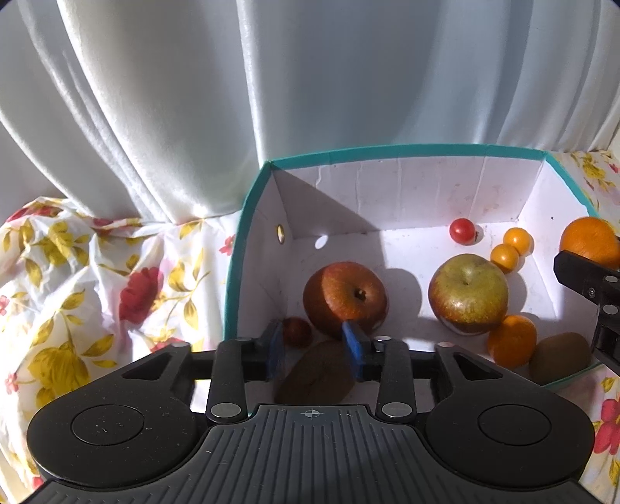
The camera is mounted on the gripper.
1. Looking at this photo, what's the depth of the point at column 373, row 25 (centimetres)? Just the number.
21.0
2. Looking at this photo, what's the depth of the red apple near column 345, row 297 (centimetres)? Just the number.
21.0
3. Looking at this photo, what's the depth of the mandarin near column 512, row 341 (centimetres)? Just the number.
18.1
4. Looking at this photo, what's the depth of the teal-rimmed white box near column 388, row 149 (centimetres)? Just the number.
23.1
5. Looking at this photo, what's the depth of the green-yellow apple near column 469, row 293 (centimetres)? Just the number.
19.3
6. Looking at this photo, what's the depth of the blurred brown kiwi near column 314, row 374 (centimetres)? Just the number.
19.5
